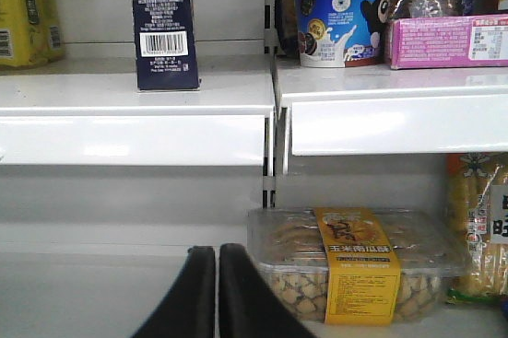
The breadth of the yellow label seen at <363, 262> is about 3 inches.
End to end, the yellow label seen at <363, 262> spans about 6 inches.
